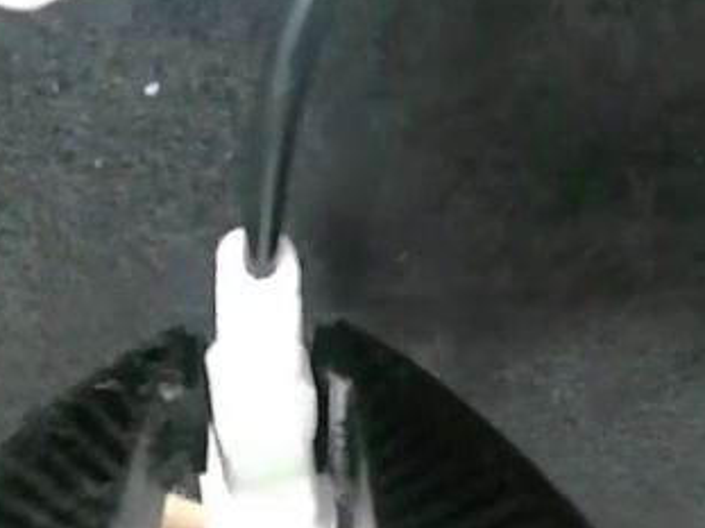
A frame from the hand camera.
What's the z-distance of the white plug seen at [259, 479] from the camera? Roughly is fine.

Depth: 12 cm.

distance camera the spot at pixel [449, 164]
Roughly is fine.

The depth is 12 cm.

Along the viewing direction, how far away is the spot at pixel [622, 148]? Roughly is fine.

Somewhere near 11 cm.

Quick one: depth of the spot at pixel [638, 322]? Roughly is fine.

It's roughly 13 cm from the lens.

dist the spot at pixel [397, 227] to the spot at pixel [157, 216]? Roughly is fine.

Just about 3 cm.

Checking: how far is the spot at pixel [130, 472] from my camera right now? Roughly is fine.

About 10 cm.

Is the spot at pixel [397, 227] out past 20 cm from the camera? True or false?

false

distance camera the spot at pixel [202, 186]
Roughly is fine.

Depth: 12 cm.

